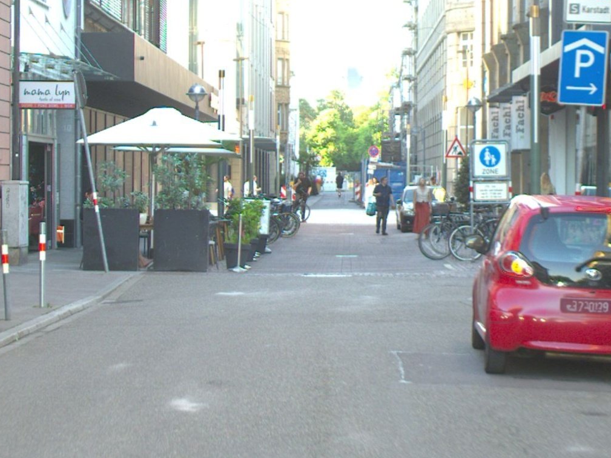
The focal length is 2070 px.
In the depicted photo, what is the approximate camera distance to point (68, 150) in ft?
136

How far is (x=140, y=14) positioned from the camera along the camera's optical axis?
169 feet

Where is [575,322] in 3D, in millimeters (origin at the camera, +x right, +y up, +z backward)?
(2095, -720, -16205)

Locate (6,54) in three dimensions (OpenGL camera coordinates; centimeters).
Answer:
(-498, 289, -3444)

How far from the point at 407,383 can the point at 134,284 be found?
47.5 feet

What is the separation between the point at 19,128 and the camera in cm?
3486

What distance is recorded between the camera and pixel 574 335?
16185 mm

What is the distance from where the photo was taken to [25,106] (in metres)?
35.4

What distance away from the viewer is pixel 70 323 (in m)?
22.9

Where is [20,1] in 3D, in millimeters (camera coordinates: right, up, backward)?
(-4804, 3818, -34899)

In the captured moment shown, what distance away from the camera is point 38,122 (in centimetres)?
3753

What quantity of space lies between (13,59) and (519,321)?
775 inches

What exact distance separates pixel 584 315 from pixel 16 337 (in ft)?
21.4

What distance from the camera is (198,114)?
3915 centimetres

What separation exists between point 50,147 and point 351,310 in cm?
1733

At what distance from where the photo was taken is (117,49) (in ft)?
146
